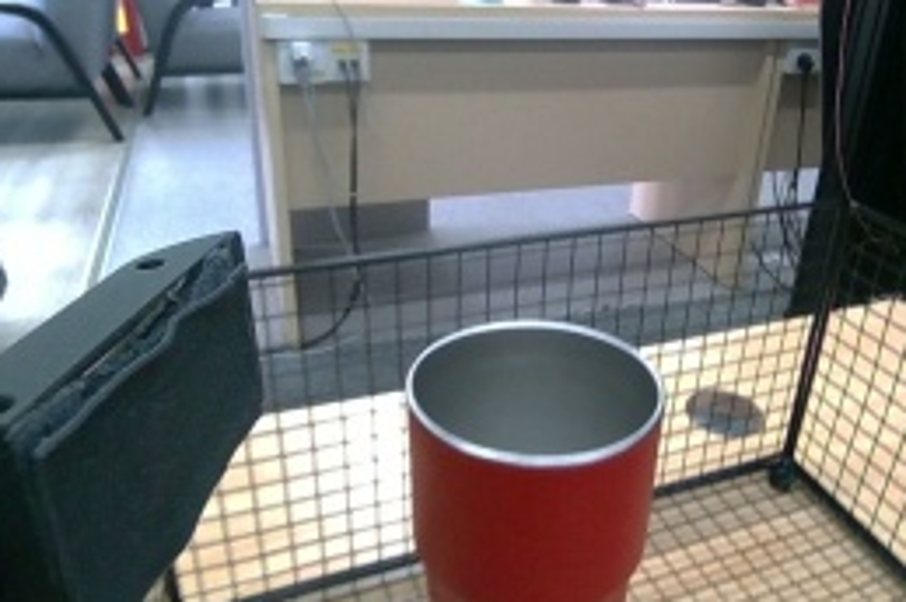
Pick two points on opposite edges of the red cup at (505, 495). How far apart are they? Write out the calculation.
Actual size ≈ 7.5 cm
Edge pixels: (414, 495), (648, 495)
Size in the image = 648 - 414 = 234 px
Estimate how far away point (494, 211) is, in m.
2.366
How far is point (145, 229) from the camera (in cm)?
211.3
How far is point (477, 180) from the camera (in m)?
1.676
